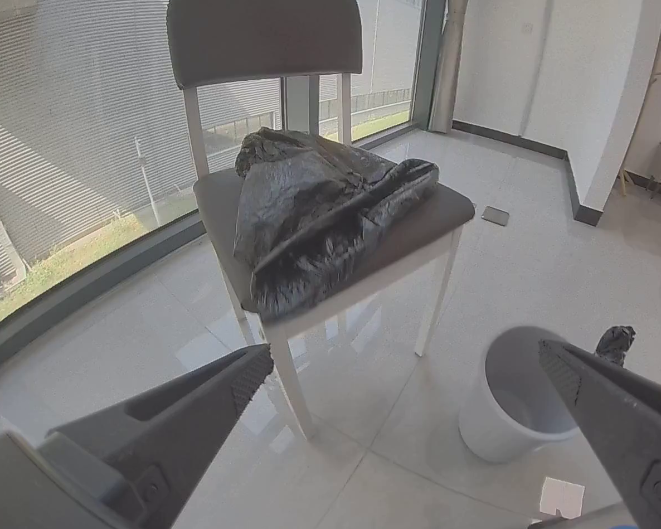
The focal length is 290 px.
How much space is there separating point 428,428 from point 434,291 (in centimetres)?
30.5

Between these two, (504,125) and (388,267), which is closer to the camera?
(388,267)

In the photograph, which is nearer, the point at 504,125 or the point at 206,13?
the point at 206,13

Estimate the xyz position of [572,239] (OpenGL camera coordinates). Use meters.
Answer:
(1.106, 0.071, -1.035)

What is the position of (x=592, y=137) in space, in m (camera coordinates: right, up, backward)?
(1.483, 0.677, -1.101)

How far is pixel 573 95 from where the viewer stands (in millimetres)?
1528

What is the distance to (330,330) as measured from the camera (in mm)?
788

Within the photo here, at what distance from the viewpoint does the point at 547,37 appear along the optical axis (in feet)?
4.598

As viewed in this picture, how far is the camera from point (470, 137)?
2.181 meters

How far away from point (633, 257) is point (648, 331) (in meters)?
0.514

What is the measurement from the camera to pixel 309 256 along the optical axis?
32.4 cm

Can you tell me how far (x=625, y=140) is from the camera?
796mm

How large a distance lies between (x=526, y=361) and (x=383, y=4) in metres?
2.038

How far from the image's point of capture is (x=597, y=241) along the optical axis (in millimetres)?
1010

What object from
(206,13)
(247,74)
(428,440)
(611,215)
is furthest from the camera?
(611,215)

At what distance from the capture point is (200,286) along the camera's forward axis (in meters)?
0.904

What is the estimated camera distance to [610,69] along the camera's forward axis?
858mm

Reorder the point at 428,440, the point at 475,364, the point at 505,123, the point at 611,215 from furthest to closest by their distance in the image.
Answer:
the point at 505,123
the point at 611,215
the point at 475,364
the point at 428,440

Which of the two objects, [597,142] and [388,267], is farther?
[597,142]

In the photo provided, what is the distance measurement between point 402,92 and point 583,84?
1560 millimetres

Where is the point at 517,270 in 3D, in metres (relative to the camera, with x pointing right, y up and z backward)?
(0.676, -0.044, -0.921)

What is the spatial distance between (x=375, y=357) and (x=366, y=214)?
1.544ft

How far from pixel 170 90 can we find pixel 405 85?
1861mm
